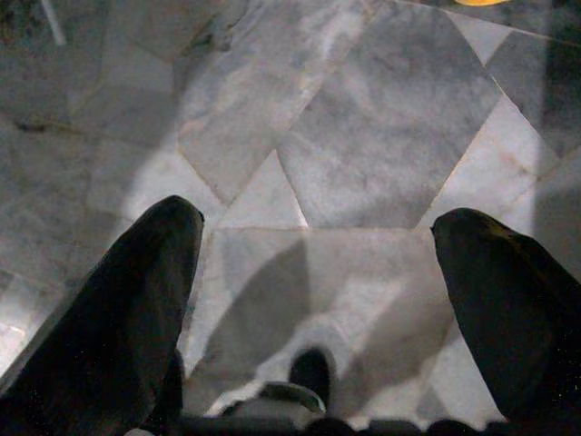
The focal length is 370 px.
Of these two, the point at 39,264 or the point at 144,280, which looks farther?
the point at 39,264

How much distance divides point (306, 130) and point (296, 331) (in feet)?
1.19

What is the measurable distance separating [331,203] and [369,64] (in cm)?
28.7

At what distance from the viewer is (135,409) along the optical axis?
0.222ft

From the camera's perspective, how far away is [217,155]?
2.300 feet

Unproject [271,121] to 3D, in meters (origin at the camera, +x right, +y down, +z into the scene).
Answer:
(-0.034, -0.177, 0.706)

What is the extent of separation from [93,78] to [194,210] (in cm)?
83.1

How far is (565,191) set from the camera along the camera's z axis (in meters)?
0.62

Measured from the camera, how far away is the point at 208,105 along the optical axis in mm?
728

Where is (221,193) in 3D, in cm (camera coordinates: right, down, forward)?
(-12.7, -3.7, 68.3)

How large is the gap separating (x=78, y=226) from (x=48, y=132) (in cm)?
22.0

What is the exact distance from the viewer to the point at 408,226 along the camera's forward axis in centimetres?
63.5

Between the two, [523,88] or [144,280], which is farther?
[523,88]

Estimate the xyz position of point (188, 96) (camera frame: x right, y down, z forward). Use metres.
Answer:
(-0.203, -0.234, 0.739)

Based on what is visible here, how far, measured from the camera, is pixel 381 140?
0.67m

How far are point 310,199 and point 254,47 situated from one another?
34.2cm

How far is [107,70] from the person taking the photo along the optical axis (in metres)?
0.78

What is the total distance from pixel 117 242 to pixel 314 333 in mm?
576

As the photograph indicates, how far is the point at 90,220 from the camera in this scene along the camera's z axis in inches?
27.38

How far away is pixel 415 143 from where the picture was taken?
666 mm
